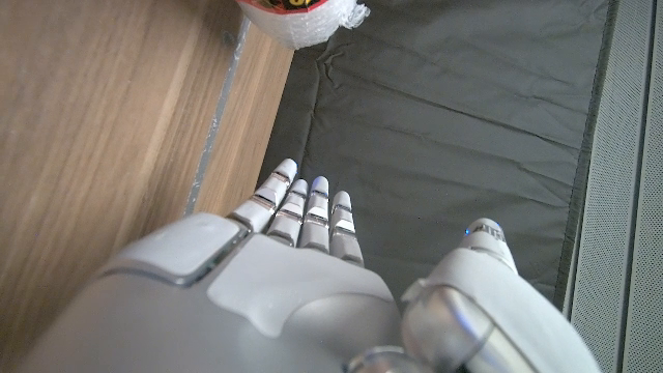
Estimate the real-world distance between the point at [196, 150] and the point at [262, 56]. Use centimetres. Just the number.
19.9
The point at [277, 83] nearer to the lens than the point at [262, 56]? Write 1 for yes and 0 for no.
0
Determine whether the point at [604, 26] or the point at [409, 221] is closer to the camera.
point at [409, 221]
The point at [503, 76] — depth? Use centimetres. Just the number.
62.7
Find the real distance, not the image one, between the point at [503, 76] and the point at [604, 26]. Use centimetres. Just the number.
38.2
